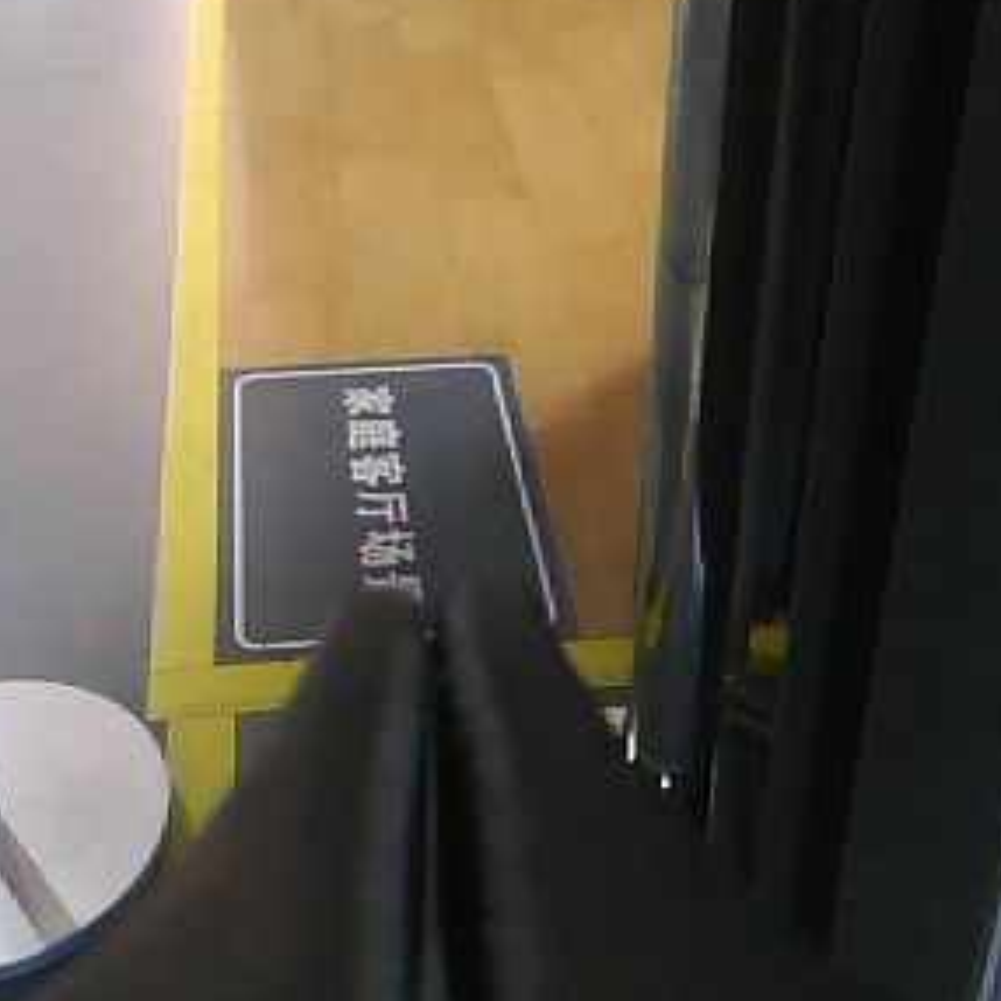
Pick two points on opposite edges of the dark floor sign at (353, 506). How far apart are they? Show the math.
Physical size ≈ 30.2 cm
Edge pixels: (225, 516), (539, 492)
Size in the image = sqrt((539 - 225)^2 + (516 - 492)^2) = 315 px
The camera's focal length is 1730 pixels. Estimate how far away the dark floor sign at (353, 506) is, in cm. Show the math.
Distance from the camera = focal length * physical size / size in the image = 1730 * 30.2 / 315 = 165.9 cm
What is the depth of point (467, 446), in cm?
173.9
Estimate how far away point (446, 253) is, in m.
2.08
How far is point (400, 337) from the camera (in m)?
1.93
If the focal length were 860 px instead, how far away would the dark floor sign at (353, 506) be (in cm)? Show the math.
Distance from the camera = focal length * physical size / size in the image = 860 * 30.2 / 315 = 82.5 cm
